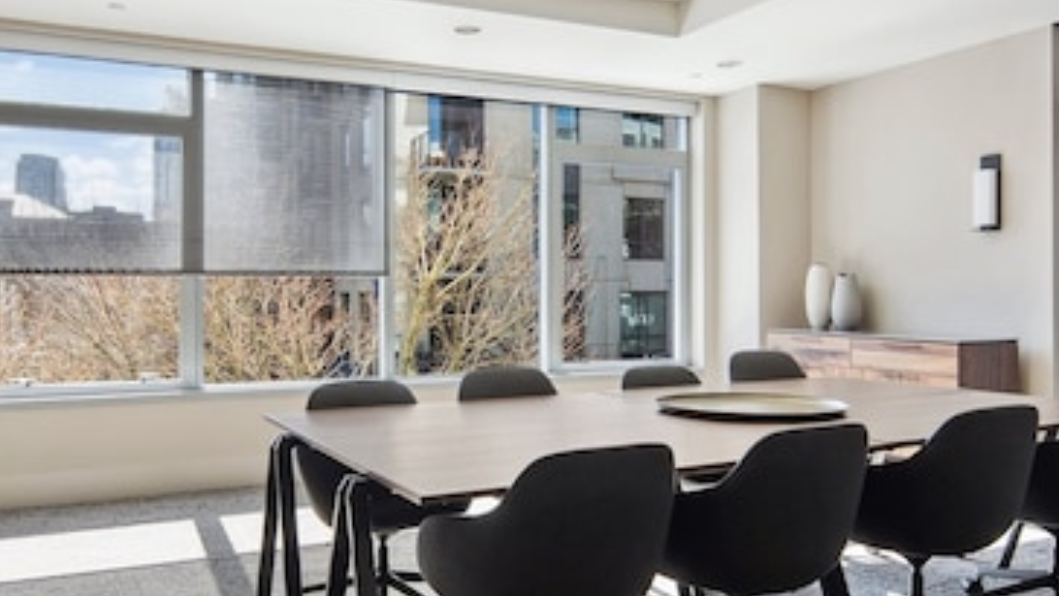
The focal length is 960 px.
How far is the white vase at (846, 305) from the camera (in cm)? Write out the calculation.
Edges: (846, 272), (846, 331)
Physical span ≈ 40.1 cm
Span in pixels = 331 - 272 = 59 px
Distance = focal length × physical span / span in pixels = 960 × 40.1 / 59 = 652.5 cm
